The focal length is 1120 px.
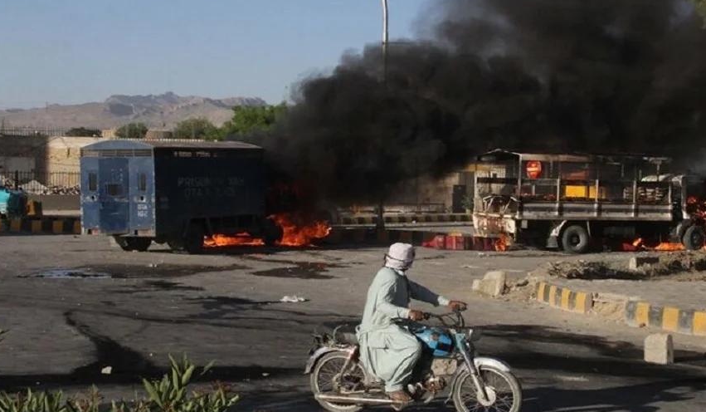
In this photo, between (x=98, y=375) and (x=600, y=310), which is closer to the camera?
(x=98, y=375)

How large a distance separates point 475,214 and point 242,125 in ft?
165

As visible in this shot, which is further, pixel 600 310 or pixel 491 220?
pixel 491 220

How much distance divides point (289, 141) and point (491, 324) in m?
15.9

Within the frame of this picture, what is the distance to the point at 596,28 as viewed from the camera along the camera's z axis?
31594 millimetres

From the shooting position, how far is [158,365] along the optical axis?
1089 cm

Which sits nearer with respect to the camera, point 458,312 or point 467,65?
point 458,312

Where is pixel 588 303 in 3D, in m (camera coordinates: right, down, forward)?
(3.32, 1.38, 15.71)

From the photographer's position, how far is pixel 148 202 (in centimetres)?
2429

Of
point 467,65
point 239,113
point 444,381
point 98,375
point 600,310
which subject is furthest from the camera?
point 239,113

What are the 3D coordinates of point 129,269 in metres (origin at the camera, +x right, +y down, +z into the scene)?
(-4.25, 1.21, 21.62)

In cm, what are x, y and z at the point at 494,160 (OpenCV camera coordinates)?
(349, -112, 2761)

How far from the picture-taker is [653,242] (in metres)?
28.5

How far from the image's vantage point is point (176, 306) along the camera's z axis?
1603 cm

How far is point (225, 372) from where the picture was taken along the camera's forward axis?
34.5ft

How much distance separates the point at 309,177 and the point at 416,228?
31.9ft

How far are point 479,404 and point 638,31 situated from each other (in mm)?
25272

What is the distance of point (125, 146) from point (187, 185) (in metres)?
1.59

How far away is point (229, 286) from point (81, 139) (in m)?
50.4

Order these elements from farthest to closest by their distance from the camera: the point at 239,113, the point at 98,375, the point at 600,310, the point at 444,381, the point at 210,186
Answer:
1. the point at 239,113
2. the point at 210,186
3. the point at 600,310
4. the point at 98,375
5. the point at 444,381

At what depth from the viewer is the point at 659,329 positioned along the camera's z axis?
14.3 metres

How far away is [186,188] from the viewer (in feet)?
82.7

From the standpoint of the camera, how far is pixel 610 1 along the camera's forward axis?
3133cm
